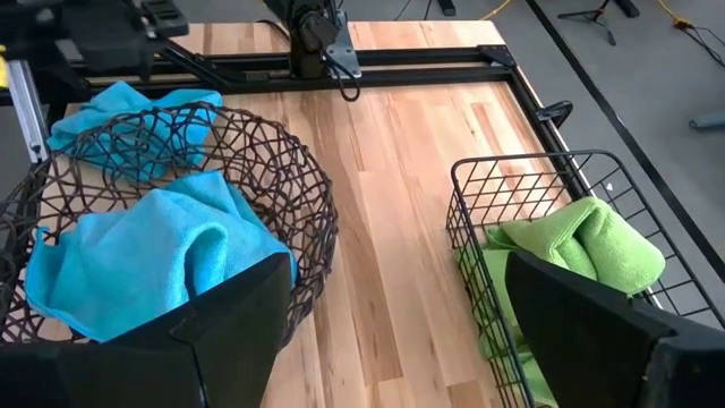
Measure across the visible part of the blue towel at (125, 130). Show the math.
Physical span ≈ 18.8 cm
Endpoints: (55, 124), (204, 138)
Span in pixels = sqrt((204 - 55)^2 + (138 - 124)^2) = 150 px
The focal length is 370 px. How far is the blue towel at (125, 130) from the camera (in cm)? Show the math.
Distance = focal length * physical span / span in pixels = 370 * 18.8 / 150 = 46.4 cm
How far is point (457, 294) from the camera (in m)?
0.46
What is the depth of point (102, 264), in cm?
30.6
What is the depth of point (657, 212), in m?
1.75
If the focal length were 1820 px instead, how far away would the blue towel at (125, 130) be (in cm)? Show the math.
Distance = focal length * physical span / span in pixels = 1820 * 18.8 / 150 = 228.1 cm
